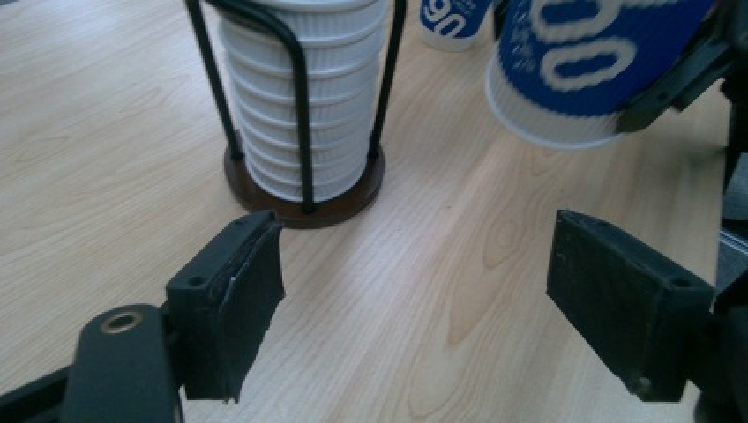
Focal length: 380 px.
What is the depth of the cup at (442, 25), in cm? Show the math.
Real size ≈ 5.4 cm
Edges: (422, 25), (478, 25)
Size in the image = 478 - 422 = 56 px
Distance from the camera = focal length × real size / size in the image = 380 × 5.4 / 56 = 36.6 cm
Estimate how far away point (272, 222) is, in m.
0.10
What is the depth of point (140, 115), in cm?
27.6
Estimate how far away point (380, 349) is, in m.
0.20
